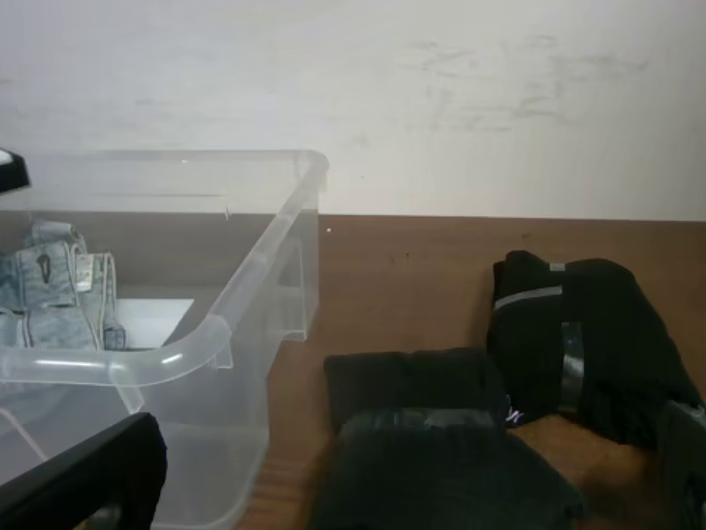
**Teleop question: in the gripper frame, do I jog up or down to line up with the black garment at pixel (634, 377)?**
Down.

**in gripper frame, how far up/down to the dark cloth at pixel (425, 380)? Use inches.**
4.9 inches down.

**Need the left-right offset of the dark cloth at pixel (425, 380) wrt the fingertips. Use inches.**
0.9 inches to the right.

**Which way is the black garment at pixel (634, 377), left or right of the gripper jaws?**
Right.

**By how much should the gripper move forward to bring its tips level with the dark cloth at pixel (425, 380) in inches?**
7.0 inches.

